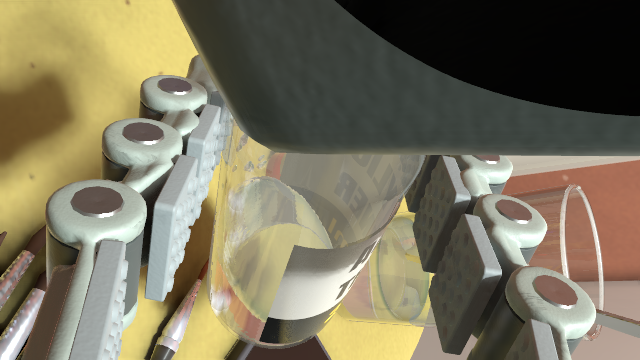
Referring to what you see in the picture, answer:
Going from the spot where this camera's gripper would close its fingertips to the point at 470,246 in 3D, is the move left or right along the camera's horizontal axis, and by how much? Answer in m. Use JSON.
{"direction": "right", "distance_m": 0.028}

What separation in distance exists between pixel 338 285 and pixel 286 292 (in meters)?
0.02

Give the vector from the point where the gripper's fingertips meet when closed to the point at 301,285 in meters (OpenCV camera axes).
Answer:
(-0.006, 0.038, 0.014)

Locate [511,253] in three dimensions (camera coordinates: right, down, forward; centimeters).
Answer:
(3.6, 1.4, 10.9)

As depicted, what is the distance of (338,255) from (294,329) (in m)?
0.05

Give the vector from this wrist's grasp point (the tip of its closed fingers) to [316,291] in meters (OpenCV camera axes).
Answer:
(-0.002, 0.041, 0.019)

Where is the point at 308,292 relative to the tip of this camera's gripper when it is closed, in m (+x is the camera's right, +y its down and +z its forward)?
(-0.004, 0.041, 0.019)

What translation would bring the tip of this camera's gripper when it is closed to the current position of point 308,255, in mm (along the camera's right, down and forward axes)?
(-4, 28, -1)

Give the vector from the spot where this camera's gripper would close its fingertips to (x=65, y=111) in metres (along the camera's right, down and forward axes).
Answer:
(-0.096, -0.017, 0.067)

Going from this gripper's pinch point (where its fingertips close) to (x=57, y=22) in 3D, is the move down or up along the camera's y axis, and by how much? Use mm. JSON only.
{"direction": "up", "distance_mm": 51}

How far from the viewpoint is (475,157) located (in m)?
0.14

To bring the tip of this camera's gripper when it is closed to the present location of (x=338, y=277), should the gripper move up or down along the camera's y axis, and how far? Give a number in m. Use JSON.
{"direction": "down", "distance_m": 0.036}

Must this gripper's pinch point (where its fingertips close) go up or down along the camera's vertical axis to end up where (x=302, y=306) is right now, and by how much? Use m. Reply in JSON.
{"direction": "down", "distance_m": 0.047}

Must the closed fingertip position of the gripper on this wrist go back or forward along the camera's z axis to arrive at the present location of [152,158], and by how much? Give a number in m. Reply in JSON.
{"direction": "back", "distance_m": 0.043}

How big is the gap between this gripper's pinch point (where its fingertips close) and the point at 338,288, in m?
0.05

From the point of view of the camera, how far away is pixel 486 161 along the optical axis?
0.448 ft

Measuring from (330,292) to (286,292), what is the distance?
14 millimetres

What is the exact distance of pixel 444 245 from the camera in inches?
5.08

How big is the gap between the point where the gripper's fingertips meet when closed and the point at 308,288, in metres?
0.04

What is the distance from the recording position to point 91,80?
227 millimetres
